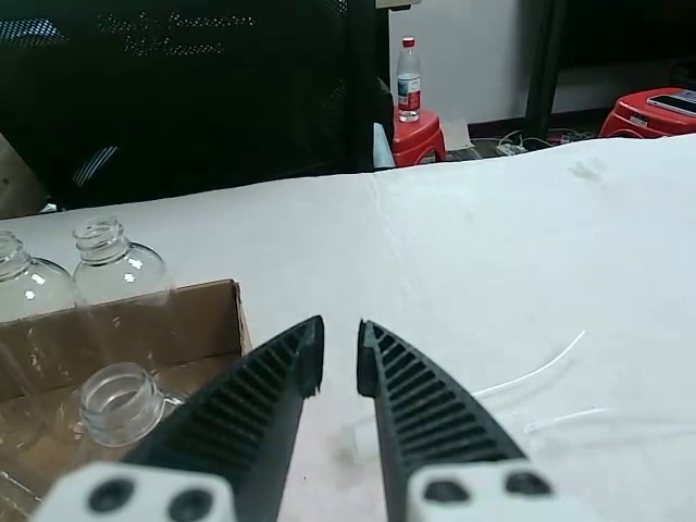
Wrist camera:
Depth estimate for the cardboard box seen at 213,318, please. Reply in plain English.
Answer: Roughly 26.9 cm from the viewpoint.
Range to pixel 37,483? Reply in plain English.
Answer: Close to 23.1 cm.
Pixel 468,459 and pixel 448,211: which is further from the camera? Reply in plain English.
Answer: Pixel 448,211 is further.
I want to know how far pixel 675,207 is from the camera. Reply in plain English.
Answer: About 38.6 cm from the camera.
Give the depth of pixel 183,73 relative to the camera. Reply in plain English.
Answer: Close to 50.0 cm.
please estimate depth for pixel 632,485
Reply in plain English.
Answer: 21.2 cm.
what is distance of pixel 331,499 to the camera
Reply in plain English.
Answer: About 21.6 cm.
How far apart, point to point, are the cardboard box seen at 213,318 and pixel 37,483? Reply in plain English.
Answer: I'd say 11.0 cm.
